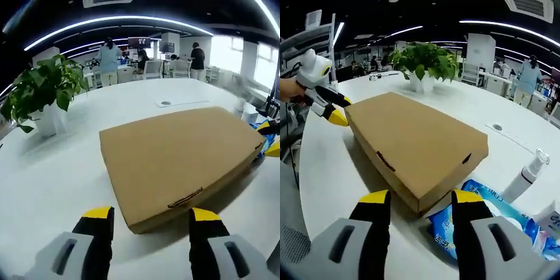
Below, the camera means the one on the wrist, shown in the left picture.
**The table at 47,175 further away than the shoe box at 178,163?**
Yes.

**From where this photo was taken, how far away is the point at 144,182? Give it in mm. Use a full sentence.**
The estimated depth of the point at 144,182 from the camera is 114 mm.

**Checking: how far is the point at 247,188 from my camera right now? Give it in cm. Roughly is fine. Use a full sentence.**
The distance between the lens and the point at 247,188 is 17 cm.

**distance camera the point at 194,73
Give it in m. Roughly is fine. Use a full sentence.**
The point at 194,73 is at a depth of 2.82 m.

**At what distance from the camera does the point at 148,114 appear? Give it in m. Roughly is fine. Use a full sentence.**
Looking through the camera, the point at 148,114 is about 0.44 m away.

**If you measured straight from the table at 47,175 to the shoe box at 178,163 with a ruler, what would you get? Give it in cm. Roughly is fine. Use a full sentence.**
The distance separating the table at 47,175 and the shoe box at 178,163 is roughly 32 cm.

